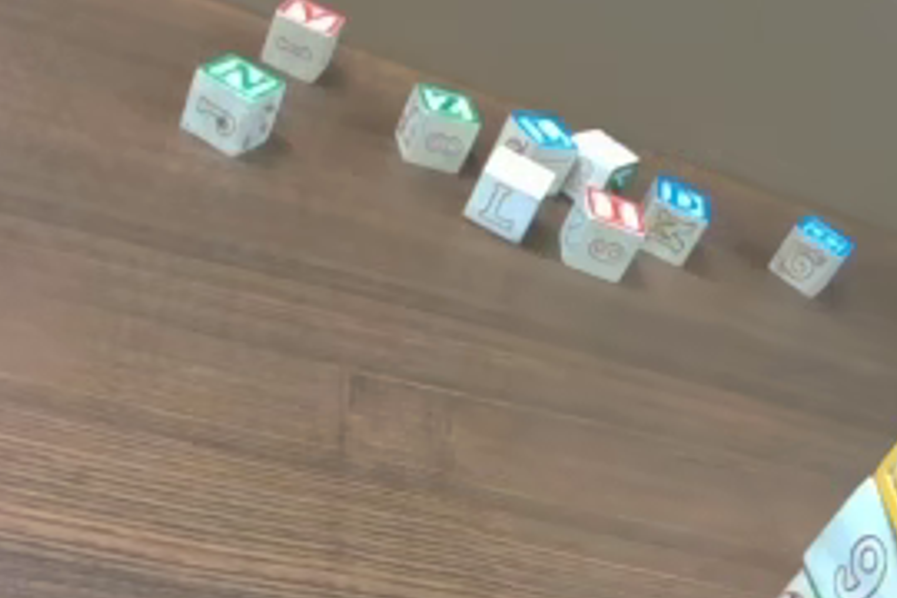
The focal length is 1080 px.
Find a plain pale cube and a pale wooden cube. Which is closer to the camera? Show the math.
Plain pale cube: at (234, 94), depth ≈ 45.8 cm
Pale wooden cube: at (300, 44), depth ≈ 54.4 cm
Depths: 45.8 < 54.4
Answer: plain pale cube
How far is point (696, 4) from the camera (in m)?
0.624
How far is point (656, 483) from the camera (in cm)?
40.1
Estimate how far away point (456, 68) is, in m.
0.636
